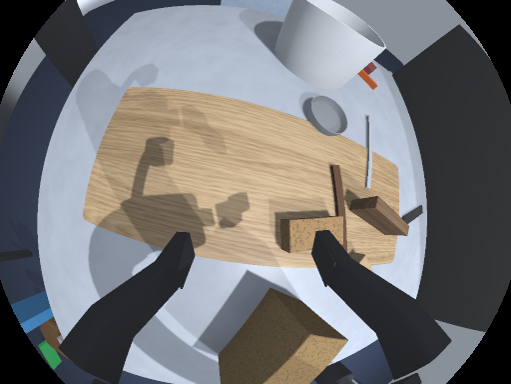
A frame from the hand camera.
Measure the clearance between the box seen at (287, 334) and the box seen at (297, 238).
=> 5.7 cm
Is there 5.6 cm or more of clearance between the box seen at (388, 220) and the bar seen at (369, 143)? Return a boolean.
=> False
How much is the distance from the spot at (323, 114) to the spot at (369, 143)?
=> 11.8 cm
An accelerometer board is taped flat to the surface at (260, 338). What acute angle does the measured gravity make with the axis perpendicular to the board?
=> 90°
